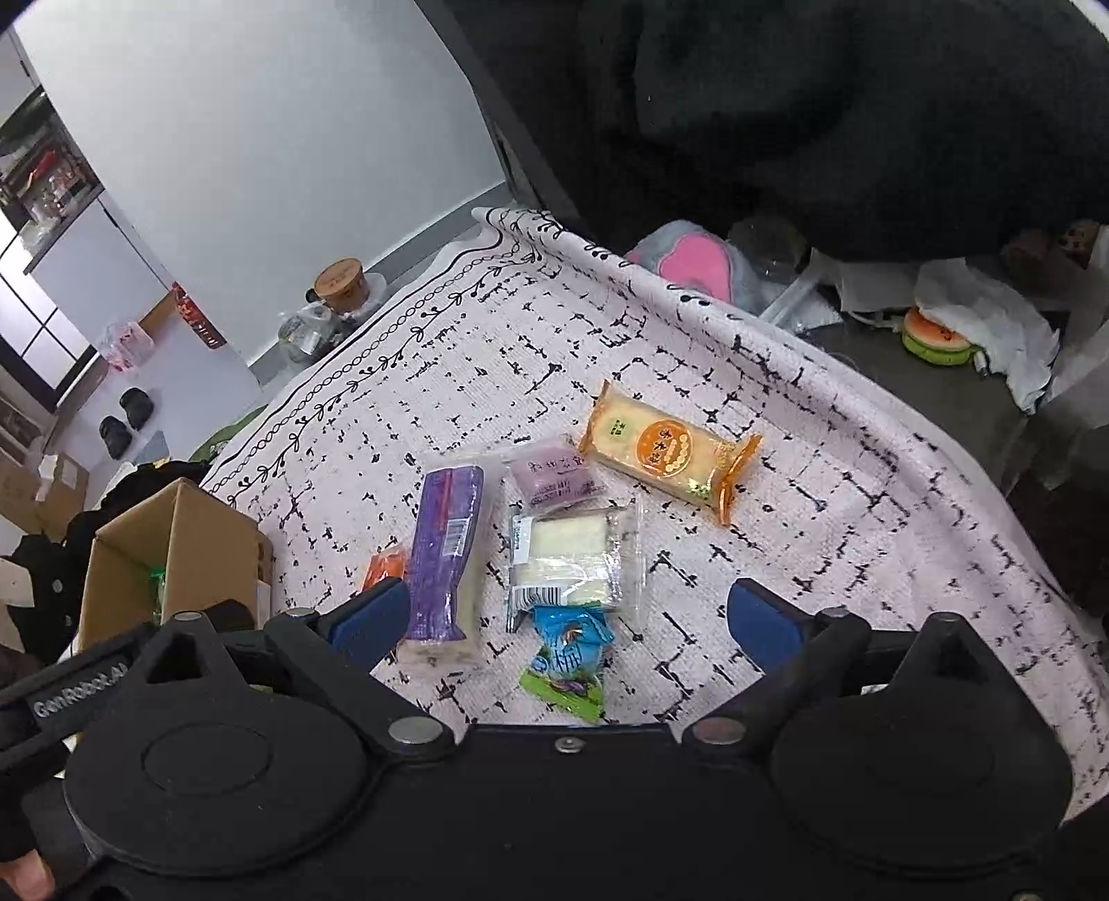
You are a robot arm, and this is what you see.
To slide the box at (213,552) away from the centre of the photo, which side of it should you push on, left or right? right
Say the box at (213,552) is blown leftward. Does it drift toward the middle or the edge of the image? the edge
If the photo were rotated 90 degrees clockwise, which would be further right: the blue packet at (563,677) or the purple packet at (552,477)? the purple packet
